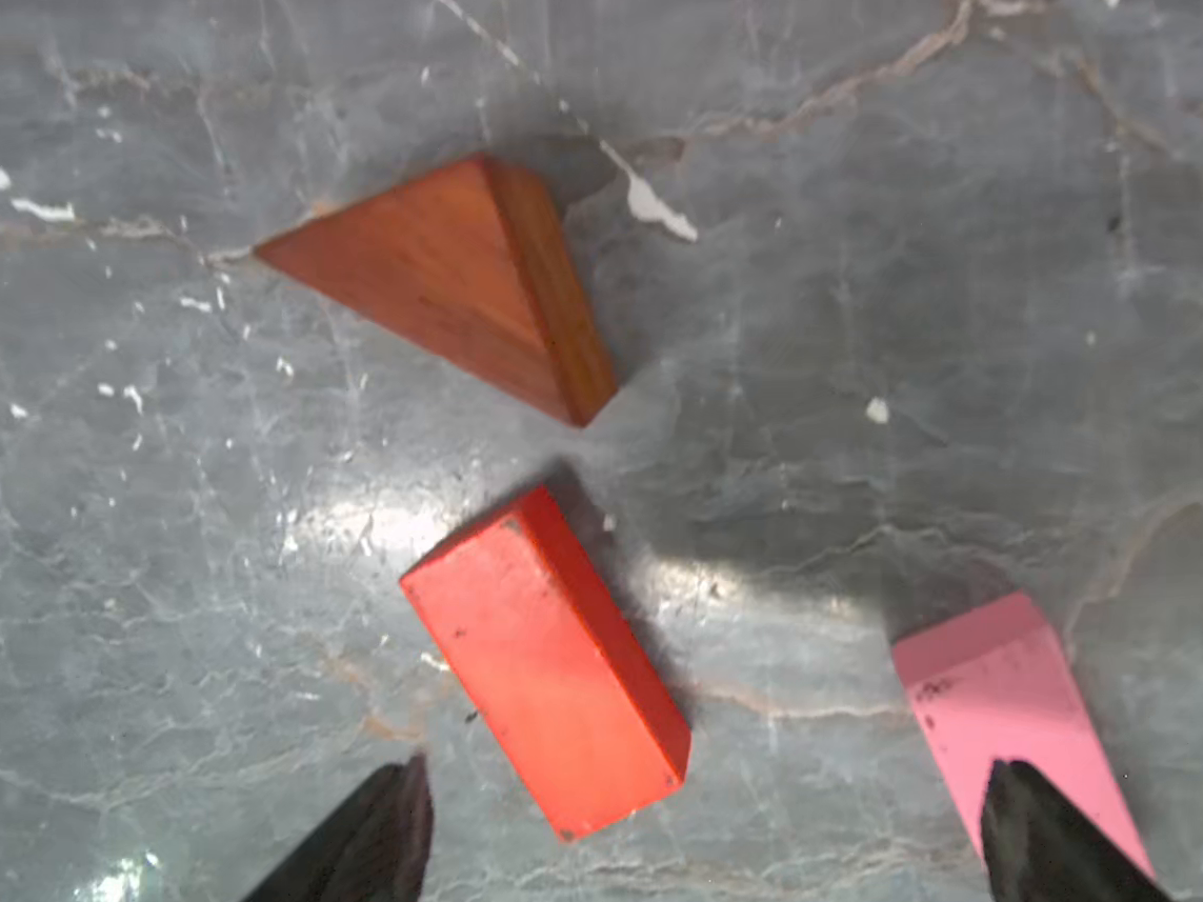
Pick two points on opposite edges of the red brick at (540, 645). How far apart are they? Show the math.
Actual size ~ 6.2 cm
Edges: (467, 525), (639, 809)
Size in pixels = sqrt((639 - 467)**2 + (809 - 525)**2) = 332 px
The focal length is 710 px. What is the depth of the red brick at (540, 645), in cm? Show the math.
Distance from the camera = focal length * actual size / size in pixels = 710 * 6.2 / 332 = 13.3 cm
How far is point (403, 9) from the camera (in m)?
0.130
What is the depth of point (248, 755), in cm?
16.2
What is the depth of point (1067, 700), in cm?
12.7
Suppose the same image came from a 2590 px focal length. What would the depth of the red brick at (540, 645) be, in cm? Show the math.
Distance from the camera = focal length * actual size / size in pixels = 2590 * 6.2 / 332 = 48.4 cm
